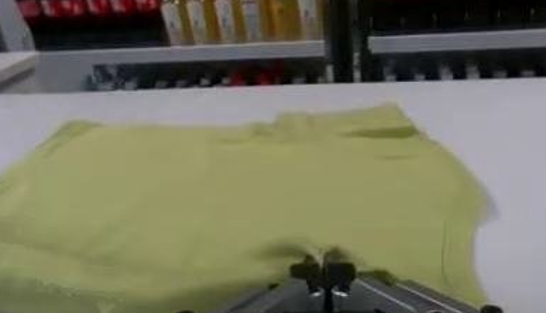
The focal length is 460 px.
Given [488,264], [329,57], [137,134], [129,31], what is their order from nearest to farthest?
[488,264]
[137,134]
[329,57]
[129,31]

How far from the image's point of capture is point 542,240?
336 millimetres

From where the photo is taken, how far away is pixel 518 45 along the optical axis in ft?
3.34

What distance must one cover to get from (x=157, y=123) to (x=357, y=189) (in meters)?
0.31

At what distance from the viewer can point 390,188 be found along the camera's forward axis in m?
0.42

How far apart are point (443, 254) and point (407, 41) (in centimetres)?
83.6

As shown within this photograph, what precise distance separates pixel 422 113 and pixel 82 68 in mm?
1288

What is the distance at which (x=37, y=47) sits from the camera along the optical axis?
1.36 meters

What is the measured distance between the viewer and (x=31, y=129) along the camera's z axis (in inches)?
26.18

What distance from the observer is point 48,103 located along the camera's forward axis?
755 millimetres

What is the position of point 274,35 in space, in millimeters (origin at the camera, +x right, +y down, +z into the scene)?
(6, -306, 1187)

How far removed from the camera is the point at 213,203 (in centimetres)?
43.9

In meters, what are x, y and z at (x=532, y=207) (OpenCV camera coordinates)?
(0.219, 0.043, 0.371)

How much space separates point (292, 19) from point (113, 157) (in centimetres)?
72.9

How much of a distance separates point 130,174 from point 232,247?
18.9cm

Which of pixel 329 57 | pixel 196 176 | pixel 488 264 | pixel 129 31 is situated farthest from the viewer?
pixel 129 31

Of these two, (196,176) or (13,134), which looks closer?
(196,176)

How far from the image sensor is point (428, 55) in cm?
123.8

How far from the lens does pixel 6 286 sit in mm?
323

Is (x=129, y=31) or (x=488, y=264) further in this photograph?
(x=129, y=31)

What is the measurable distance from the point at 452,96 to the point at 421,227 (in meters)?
0.28

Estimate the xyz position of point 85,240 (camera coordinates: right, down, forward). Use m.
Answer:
(-0.163, 0.073, 0.416)

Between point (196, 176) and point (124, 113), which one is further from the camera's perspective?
point (124, 113)
